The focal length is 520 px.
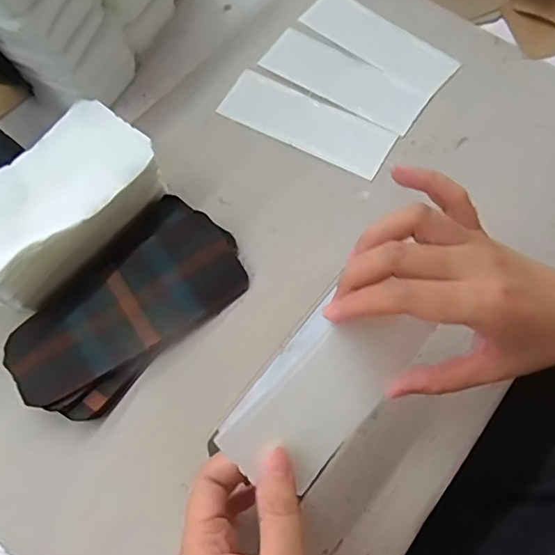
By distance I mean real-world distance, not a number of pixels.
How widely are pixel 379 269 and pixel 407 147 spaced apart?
19.9 centimetres

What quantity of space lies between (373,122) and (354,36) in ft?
0.319

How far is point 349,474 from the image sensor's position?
318 mm

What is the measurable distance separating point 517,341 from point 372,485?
130mm

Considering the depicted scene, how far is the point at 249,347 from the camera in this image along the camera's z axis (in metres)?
0.364

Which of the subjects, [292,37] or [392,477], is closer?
[392,477]

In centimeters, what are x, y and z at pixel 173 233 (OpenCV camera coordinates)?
(-7.5, -3.1, 39.1)

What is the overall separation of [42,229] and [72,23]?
0.168 metres

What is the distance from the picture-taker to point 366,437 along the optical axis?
1.074ft

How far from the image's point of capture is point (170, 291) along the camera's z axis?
0.374 meters

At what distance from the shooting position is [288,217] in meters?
0.409

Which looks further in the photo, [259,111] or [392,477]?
[259,111]

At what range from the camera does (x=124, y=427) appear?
34.7 centimetres

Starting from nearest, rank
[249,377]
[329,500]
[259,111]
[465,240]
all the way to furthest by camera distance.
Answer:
[465,240]
[329,500]
[249,377]
[259,111]

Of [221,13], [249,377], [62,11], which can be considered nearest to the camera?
[249,377]

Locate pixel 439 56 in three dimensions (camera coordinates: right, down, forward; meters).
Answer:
(0.145, -0.196, 0.466)

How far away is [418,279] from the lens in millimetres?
260

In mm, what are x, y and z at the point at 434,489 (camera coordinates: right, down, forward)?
(99, 134, 309)

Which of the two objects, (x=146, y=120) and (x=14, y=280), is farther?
(x=146, y=120)

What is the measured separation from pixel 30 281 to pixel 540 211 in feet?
1.211

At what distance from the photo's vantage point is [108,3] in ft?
1.422

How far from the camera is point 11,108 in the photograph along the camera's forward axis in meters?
0.479

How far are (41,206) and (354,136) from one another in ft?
0.790
